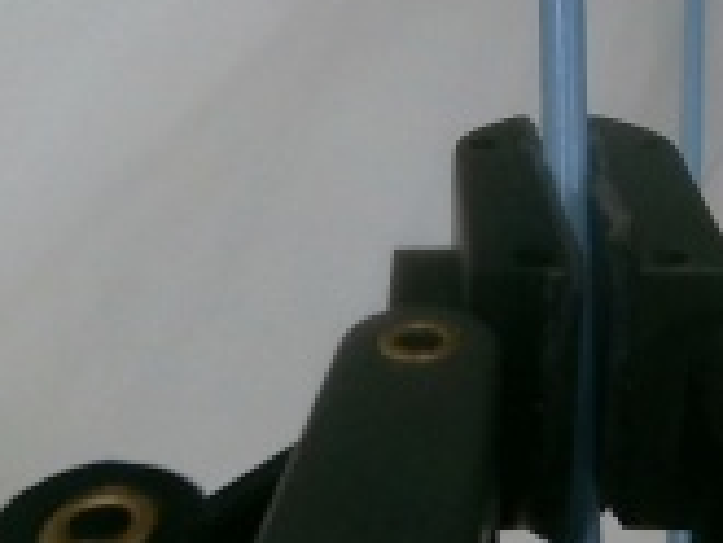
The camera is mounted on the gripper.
The scene depth at the spot at column 694, row 212 is 3.6 inches.
Of the spot at column 129, row 387 and the spot at column 707, row 291, the one in front from the camera's view is the spot at column 707, row 291.
Measured from the camera, the spot at column 81, row 225 is 11.8 inches away.
The distance separating the spot at column 81, row 225 and the spot at column 602, row 177 is roughly 8.9 inches.
The 3D distance between the spot at column 216, row 273 and the spot at column 694, row 212 comes to 8.1 inches.
The actual distance between the spot at column 304, row 102 and the spot at column 707, row 291 is close to 9.4 inches.
Measured from the camera, the spot at column 304, row 102 is 12.1 inches away.
